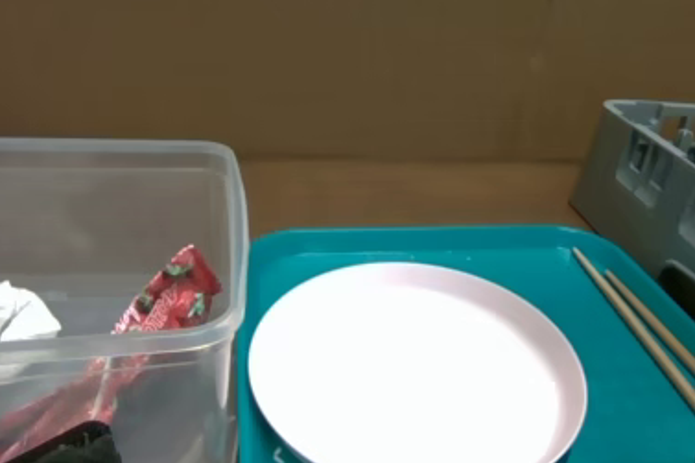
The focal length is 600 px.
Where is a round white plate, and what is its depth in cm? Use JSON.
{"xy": [417, 371], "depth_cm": 34.8}
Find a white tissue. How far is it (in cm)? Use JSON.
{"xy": [11, 316], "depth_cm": 30.1}
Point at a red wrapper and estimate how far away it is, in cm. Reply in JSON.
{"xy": [172, 305], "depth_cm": 29.4}
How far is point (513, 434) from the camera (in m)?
0.313
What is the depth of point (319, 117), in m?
0.597
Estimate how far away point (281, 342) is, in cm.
33.7
